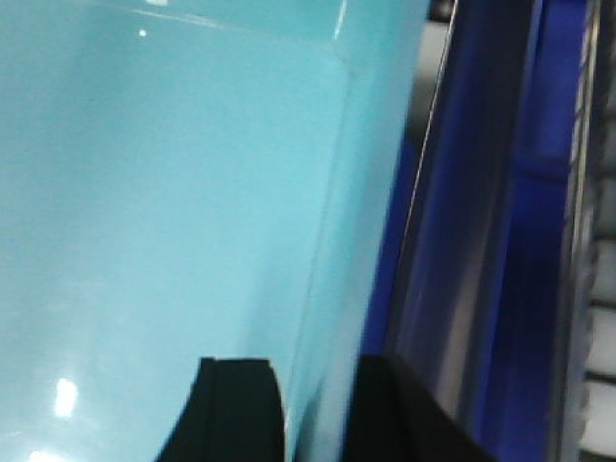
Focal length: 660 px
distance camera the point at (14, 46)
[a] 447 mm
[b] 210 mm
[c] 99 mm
b
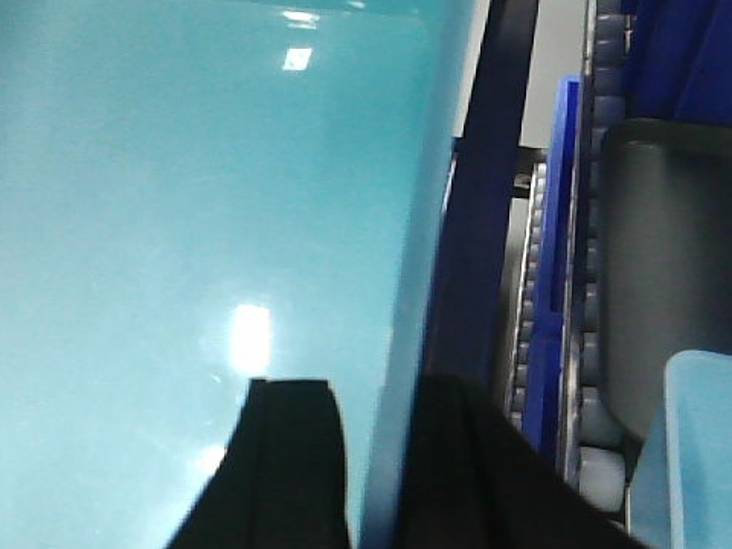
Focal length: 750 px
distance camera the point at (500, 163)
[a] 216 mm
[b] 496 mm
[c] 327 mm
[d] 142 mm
b
